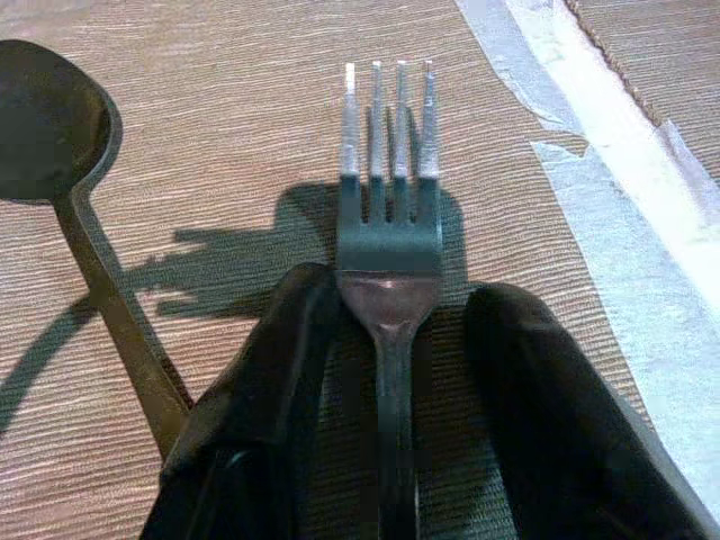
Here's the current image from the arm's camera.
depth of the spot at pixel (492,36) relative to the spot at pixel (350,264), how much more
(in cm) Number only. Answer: 5.2
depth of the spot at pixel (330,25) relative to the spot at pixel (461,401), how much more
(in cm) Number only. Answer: 6.6
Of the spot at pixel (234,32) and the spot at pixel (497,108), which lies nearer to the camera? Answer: spot at pixel (497,108)
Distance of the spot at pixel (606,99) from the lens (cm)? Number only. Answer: 14.2
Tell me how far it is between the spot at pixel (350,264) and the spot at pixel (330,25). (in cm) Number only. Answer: 10.5
